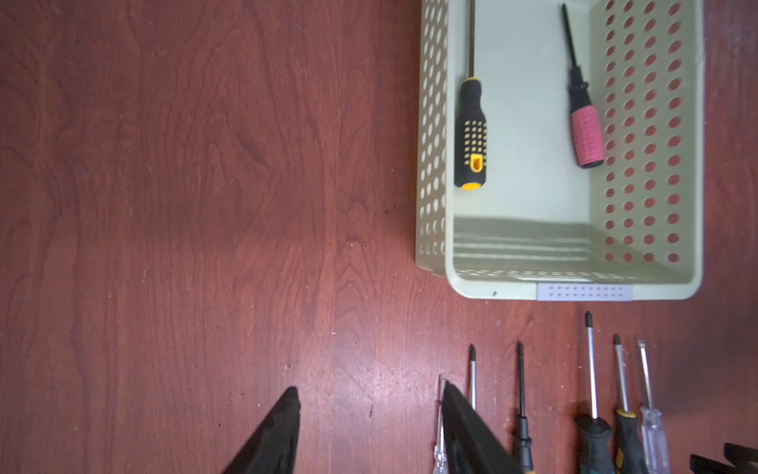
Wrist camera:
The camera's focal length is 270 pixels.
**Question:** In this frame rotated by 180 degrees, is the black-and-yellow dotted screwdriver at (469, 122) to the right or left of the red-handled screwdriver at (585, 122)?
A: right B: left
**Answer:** A

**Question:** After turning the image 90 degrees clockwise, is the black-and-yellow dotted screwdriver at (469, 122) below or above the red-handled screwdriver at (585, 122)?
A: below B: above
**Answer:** B

